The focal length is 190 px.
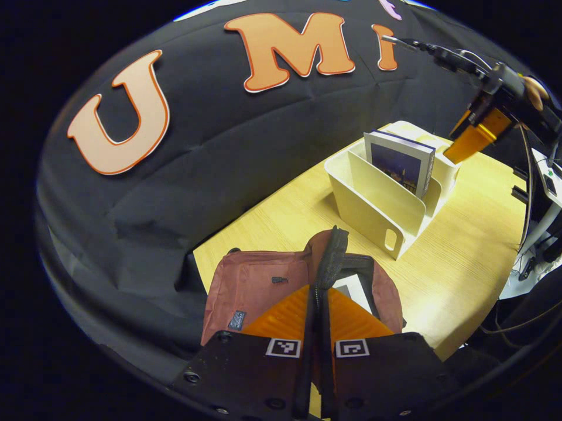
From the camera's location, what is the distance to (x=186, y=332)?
1.378 ft

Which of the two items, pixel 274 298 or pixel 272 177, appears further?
pixel 272 177

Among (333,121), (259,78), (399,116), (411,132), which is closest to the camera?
(259,78)

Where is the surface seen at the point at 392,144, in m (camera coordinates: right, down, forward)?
(0.221, -0.157, 0.311)

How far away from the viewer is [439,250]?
0.33 meters

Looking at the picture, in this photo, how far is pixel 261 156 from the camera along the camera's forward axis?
529 millimetres

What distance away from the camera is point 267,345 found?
6.1cm

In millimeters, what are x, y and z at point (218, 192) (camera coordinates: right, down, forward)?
(-189, -60, 541)

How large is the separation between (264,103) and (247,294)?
0.51m

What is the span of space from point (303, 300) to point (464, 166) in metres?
0.78

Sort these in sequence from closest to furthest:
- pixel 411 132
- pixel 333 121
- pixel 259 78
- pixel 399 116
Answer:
pixel 259 78 < pixel 411 132 < pixel 333 121 < pixel 399 116

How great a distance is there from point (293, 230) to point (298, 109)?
0.40m

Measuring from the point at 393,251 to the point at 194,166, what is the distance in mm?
540

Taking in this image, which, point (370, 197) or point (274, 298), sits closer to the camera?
point (274, 298)

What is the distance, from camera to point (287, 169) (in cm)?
62.6

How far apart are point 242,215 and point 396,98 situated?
0.89m

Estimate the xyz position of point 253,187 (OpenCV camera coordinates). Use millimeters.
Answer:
(-92, -83, 605)

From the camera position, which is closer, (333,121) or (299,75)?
(299,75)

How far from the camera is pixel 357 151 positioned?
1.401 ft

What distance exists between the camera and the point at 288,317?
9.0 cm

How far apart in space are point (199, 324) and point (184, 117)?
0.66 metres

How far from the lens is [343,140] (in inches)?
26.02

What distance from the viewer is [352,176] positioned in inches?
18.42
